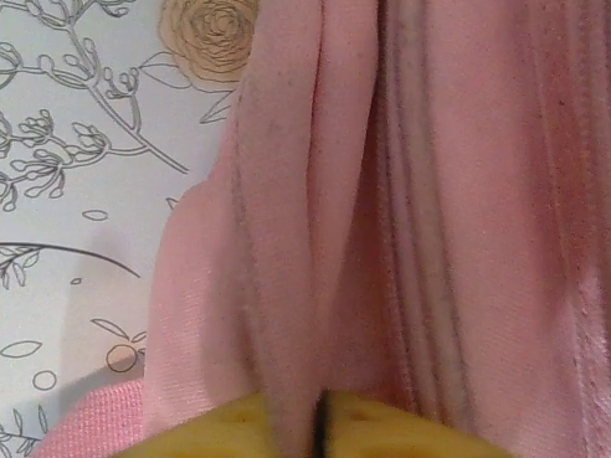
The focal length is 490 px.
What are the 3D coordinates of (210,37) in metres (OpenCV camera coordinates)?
(-0.029, -0.058, 0.146)

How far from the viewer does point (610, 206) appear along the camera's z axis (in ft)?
0.422

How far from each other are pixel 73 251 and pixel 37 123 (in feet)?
0.130

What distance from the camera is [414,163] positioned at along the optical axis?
0.407 ft

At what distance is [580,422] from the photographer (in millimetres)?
122

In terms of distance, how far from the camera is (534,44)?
0.134 metres

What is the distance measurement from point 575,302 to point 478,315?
0.097 feet

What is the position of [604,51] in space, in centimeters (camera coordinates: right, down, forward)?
(8.2, -4.9, 13.3)

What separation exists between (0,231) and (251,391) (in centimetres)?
9.5

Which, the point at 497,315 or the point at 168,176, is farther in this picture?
the point at 168,176

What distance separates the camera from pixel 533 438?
11.9cm

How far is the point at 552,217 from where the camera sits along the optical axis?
129 mm

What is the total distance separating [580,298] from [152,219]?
0.119 meters

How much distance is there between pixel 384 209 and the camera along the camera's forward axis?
0.422ft

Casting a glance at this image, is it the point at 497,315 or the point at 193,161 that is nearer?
the point at 497,315

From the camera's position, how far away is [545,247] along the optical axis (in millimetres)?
127

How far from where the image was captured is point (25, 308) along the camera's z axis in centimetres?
13.7

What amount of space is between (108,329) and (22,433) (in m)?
0.037

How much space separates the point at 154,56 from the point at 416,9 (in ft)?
0.253

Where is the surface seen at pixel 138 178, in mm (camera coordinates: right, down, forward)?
(-49, -15, 141)
